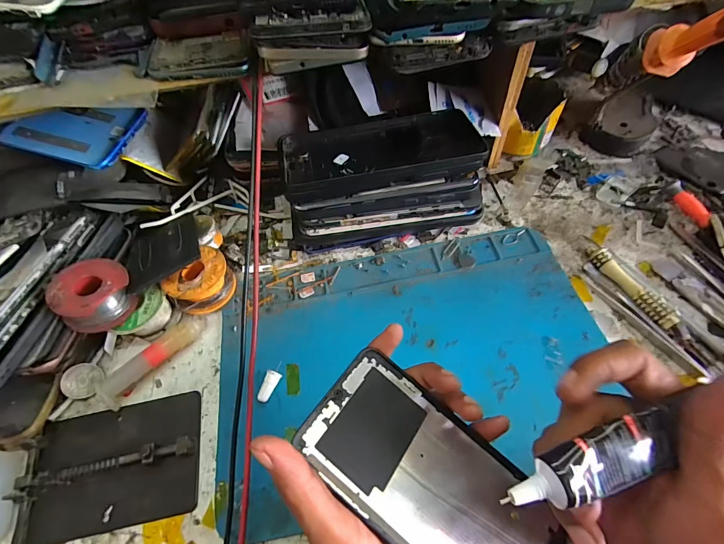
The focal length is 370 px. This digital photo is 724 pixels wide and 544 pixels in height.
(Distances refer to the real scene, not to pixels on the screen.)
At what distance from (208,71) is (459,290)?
0.841 feet

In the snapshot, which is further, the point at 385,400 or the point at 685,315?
the point at 685,315

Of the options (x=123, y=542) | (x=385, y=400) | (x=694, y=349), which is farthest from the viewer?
(x=694, y=349)

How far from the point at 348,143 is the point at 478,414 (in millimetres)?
241

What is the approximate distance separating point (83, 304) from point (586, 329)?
381mm

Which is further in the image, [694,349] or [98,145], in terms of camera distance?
[98,145]

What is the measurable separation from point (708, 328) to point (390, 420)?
27.2cm

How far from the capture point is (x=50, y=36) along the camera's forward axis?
0.273 meters

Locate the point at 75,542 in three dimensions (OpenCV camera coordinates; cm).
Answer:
(-18.6, 17.5, 24.0)

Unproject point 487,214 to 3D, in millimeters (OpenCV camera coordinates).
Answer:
(124, -57, 367)

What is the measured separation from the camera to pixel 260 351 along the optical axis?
297mm

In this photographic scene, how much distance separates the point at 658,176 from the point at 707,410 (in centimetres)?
33.8

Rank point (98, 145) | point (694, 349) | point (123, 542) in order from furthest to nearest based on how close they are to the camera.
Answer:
point (98, 145), point (694, 349), point (123, 542)

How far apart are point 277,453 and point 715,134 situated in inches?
21.35

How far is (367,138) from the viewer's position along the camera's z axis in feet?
1.085

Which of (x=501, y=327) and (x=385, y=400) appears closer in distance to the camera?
(x=385, y=400)

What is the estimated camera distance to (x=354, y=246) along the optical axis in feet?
1.156

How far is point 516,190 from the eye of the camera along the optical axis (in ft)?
1.243

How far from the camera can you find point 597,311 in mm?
304

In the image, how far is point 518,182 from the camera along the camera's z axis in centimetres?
38.1

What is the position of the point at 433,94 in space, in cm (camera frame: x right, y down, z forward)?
(6.9, -17.0, 35.6)

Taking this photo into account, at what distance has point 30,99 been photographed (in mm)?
266

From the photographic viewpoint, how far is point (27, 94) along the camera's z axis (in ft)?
0.873
